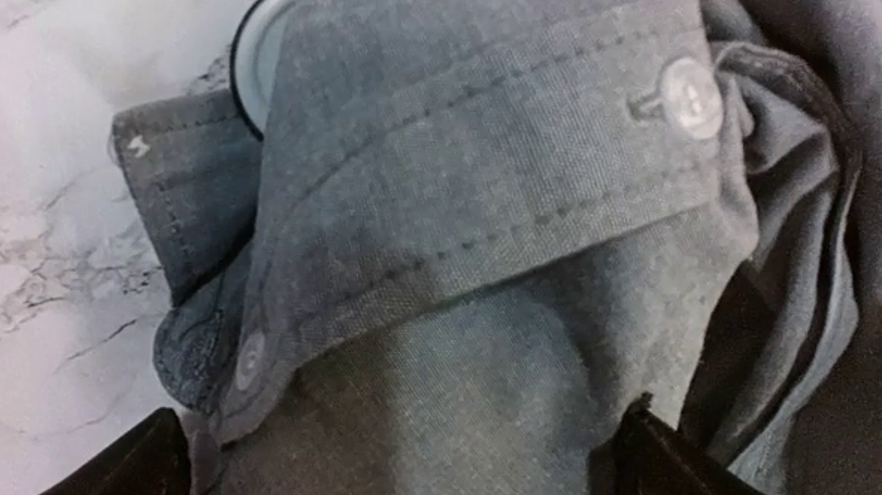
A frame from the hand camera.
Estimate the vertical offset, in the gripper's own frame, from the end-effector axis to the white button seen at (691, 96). 70 mm up
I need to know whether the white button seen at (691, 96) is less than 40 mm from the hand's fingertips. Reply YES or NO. NO
